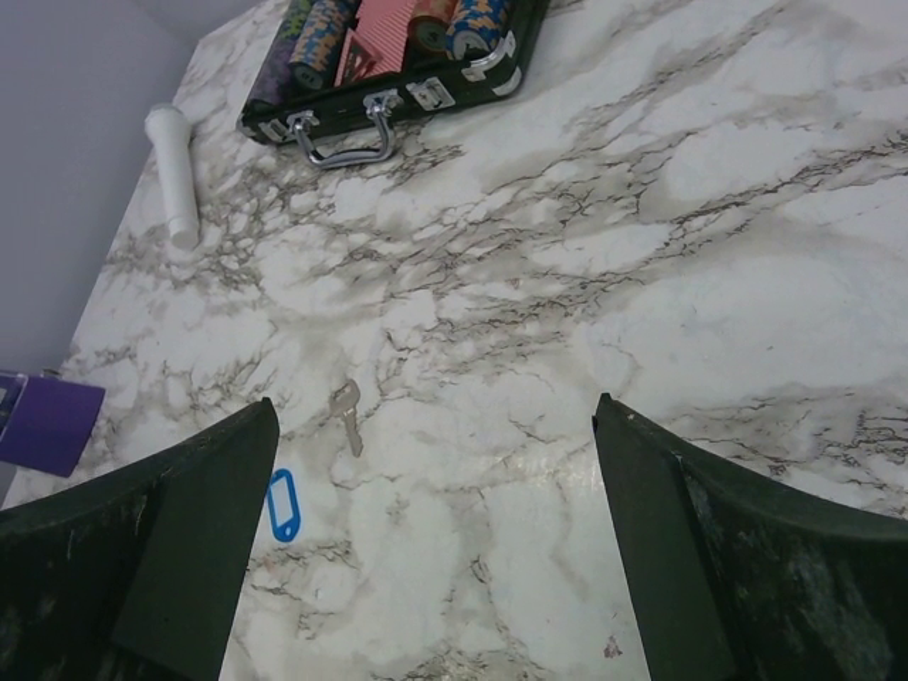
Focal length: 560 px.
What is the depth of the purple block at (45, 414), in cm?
52.9
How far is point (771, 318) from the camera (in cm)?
23.1
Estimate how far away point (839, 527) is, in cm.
6.5
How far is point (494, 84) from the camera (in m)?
0.36
